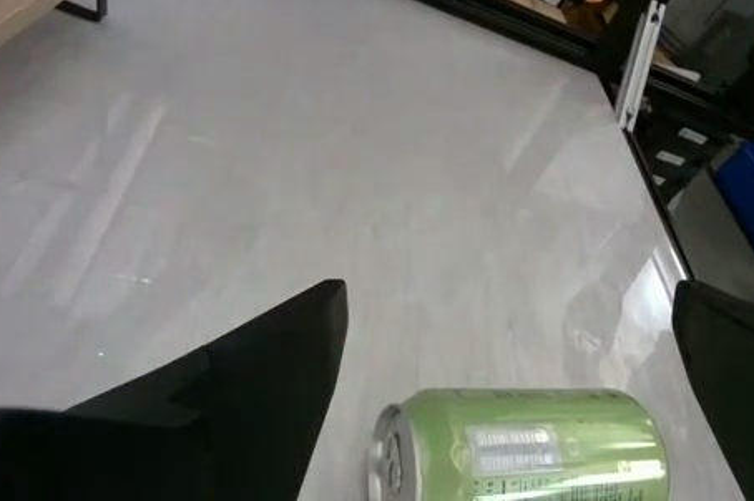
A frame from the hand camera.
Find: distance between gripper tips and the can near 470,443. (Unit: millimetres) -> 106 mm
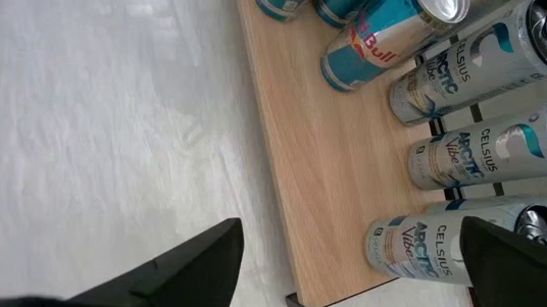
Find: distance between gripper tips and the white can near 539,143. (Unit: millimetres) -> 199 mm
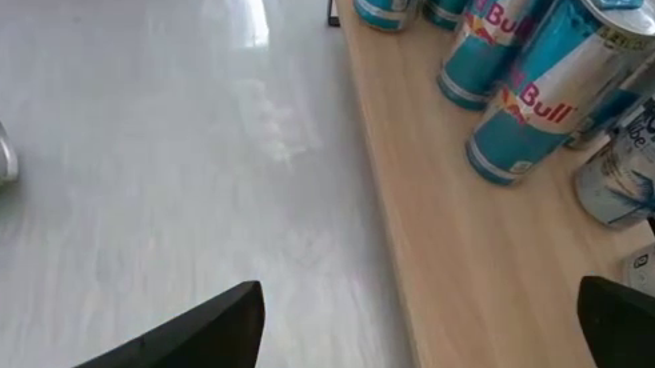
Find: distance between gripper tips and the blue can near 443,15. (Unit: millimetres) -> 304 mm
